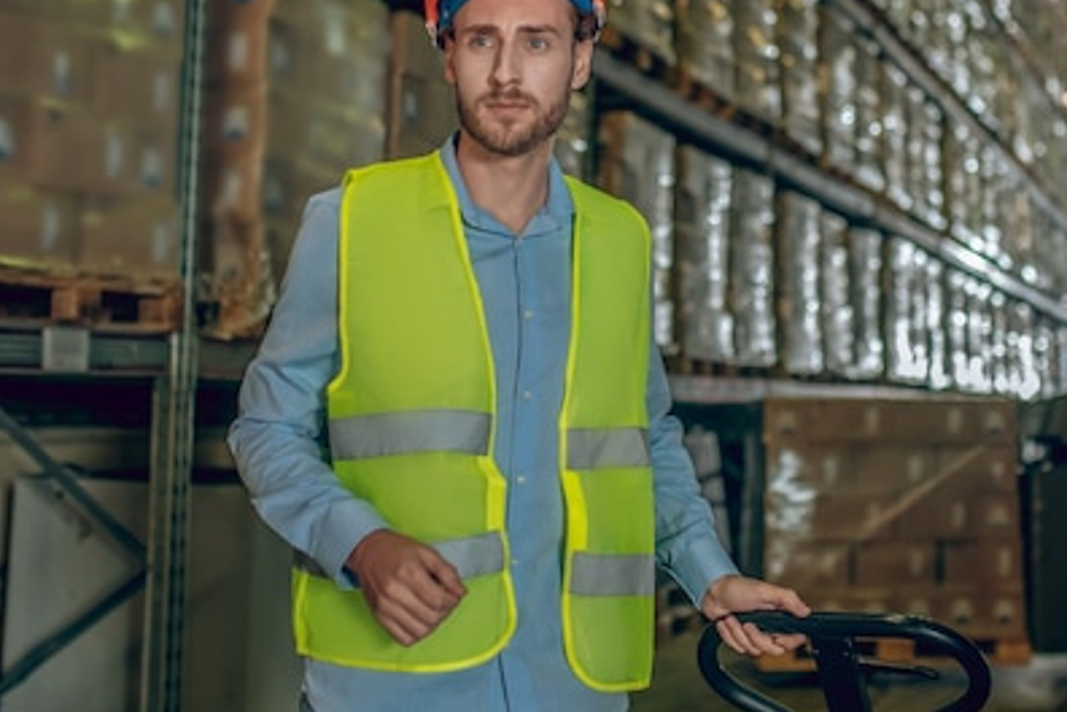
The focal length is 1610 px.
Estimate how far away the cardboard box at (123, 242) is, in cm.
402.0
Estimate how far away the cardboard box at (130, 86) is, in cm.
403.9
